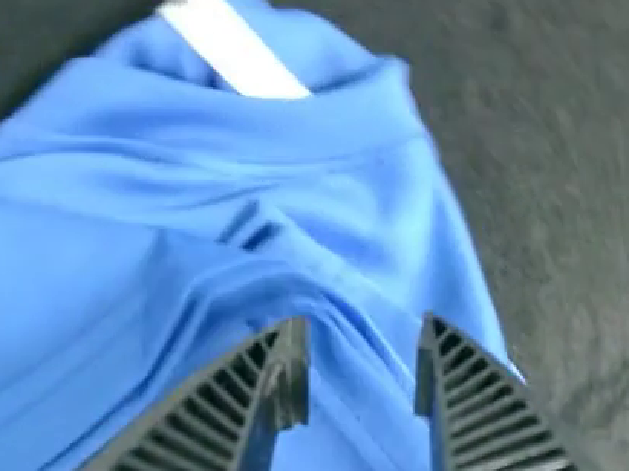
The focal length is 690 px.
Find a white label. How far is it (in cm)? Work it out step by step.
Location: (234, 40)
Edges: (214, 70), (255, 30)
Size in pixels = √((255 − 214)² + (70 − 30)²) = 57 px
Real size ≈ 1.5 cm
Distance from the camera = focal length × real size ÷ size in pixels = 690 × 1.5 ÷ 57 = 18.2 cm
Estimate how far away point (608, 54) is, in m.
0.188
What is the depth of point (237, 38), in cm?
18.0
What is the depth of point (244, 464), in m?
0.094
